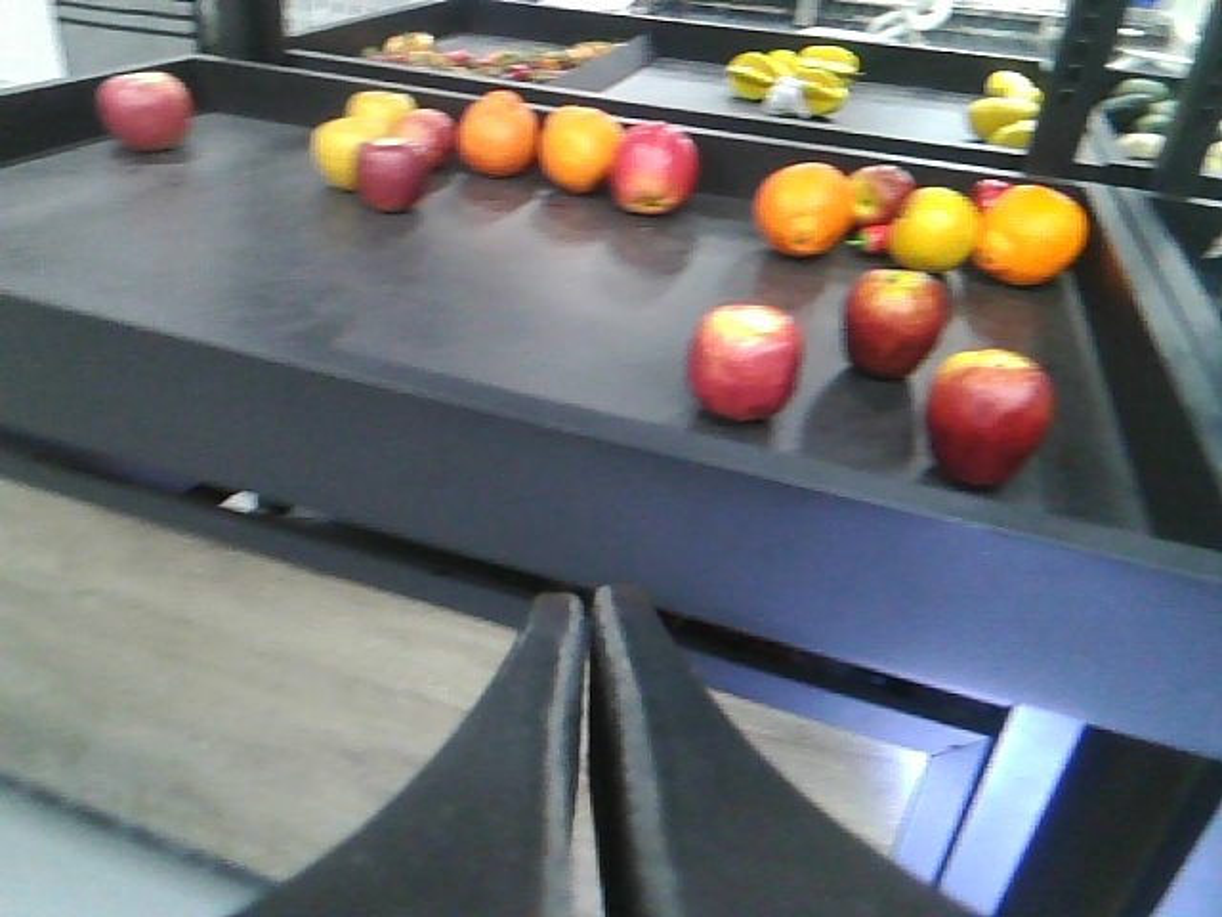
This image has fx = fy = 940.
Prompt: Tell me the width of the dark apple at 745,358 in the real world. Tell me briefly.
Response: Edge to edge, the dark apple at 745,358 spans 7.3 cm.

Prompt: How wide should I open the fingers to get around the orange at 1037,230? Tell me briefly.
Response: Edge to edge, the orange at 1037,230 spans 9.6 cm.

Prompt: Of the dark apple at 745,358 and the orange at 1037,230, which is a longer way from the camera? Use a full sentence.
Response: Between the dark apple at 745,358 and the orange at 1037,230, the greater distance from the camera belongs to the orange.

